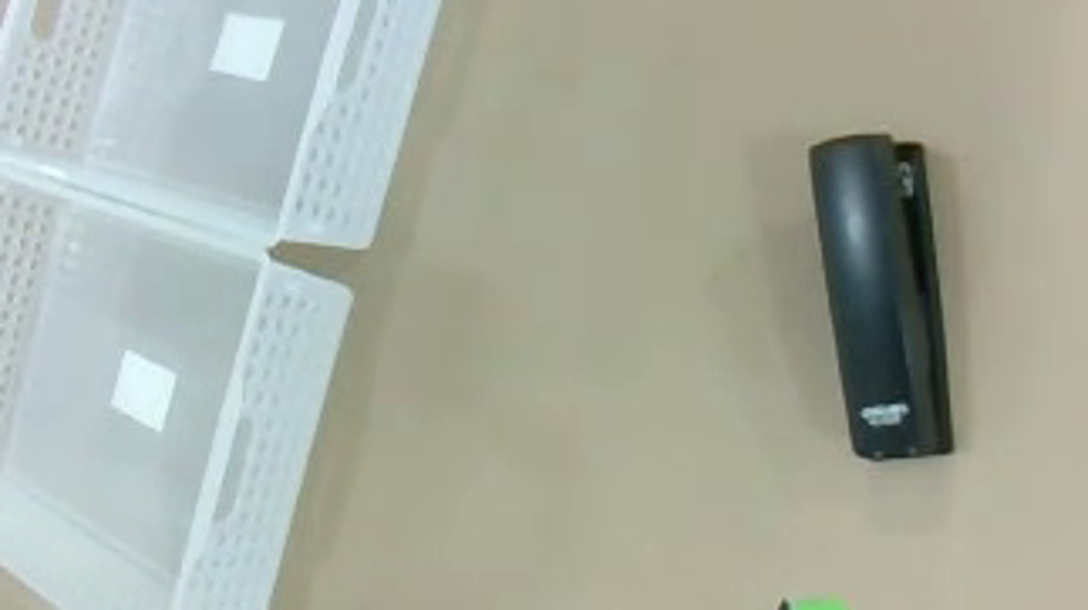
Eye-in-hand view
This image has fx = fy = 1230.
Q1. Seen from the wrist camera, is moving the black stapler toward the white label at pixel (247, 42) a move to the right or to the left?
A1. left

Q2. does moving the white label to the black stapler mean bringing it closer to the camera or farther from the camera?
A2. closer

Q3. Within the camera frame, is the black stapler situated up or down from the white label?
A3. down

